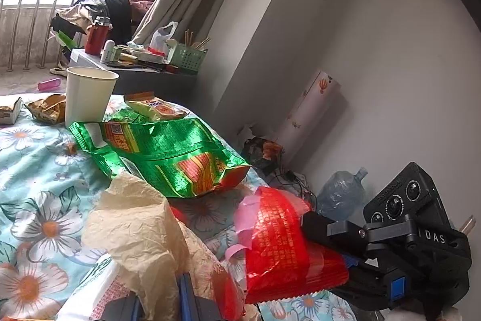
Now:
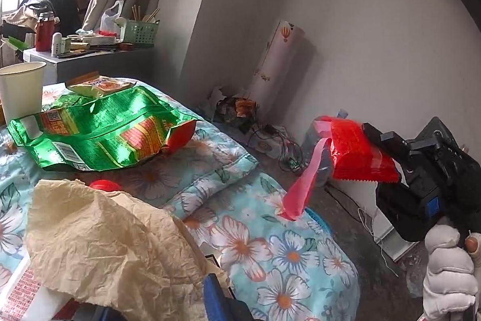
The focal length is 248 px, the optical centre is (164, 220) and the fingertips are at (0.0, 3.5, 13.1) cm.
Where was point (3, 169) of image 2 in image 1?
[62, 169]
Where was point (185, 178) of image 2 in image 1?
[230, 217]
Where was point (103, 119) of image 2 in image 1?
[161, 144]
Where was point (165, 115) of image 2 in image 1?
[218, 154]
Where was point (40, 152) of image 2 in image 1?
[110, 164]
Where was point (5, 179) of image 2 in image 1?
[65, 180]
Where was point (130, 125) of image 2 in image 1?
[187, 156]
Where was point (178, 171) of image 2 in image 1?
[225, 210]
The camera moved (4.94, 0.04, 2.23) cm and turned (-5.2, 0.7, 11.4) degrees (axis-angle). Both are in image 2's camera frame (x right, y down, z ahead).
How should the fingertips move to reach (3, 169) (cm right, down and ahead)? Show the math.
In image 1: (62, 169)
Lens distortion: too large to triangulate
Depth by eye ≈ 22.6 cm
Right of the camera ≈ -17.7 cm
Down from the camera ≈ -5.6 cm
From the fingertips = (right, down, depth) - fingertips = (-17.7, -5.6, 22.6) - (0.0, 3.5, 13.1) = (-17.7, -9.1, 9.5) cm
Between the fingers? no
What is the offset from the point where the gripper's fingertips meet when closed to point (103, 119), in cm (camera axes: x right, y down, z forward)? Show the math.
In image 1: (161, 144)
Lens distortion: too large to triangulate
Depth by eye ≈ 30.5 cm
Right of the camera ≈ -8.2 cm
Down from the camera ≈ -13.4 cm
From the fingertips = (right, down, depth) - fingertips = (-8.2, -13.4, 30.5) - (0.0, 3.5, 13.1) = (-8.2, -16.9, 17.4) cm
Between the fingers? no
